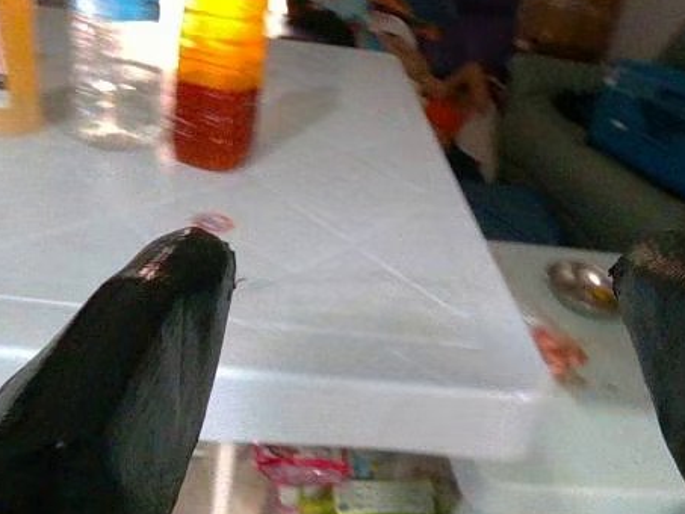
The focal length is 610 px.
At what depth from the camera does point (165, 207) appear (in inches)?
14.87

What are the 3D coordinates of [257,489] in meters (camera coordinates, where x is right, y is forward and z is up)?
(-0.136, 1.034, -0.375)

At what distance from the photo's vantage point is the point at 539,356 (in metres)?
0.29

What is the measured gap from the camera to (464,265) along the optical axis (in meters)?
0.36

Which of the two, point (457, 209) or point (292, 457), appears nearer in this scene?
point (457, 209)

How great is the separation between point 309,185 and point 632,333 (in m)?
0.35

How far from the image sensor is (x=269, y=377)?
0.26m

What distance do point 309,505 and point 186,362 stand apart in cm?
100.0

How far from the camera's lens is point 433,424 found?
0.919 ft

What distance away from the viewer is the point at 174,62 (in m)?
0.44

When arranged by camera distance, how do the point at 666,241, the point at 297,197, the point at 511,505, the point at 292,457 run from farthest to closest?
the point at 292,457 > the point at 511,505 > the point at 297,197 > the point at 666,241

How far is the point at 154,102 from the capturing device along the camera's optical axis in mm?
453

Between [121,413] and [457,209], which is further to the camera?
[457,209]

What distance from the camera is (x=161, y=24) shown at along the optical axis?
1.406 ft

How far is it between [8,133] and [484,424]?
37.2cm

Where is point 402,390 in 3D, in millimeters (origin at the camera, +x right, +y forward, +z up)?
(27, 273, -58)

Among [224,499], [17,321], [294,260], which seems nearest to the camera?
[17,321]

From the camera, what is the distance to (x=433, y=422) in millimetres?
280

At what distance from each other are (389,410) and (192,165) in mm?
244

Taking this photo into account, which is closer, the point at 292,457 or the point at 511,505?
the point at 511,505

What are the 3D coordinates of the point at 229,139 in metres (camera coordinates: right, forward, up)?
(-0.079, 0.430, 0.082)

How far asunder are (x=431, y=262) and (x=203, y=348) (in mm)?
281

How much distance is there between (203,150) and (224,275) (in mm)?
350
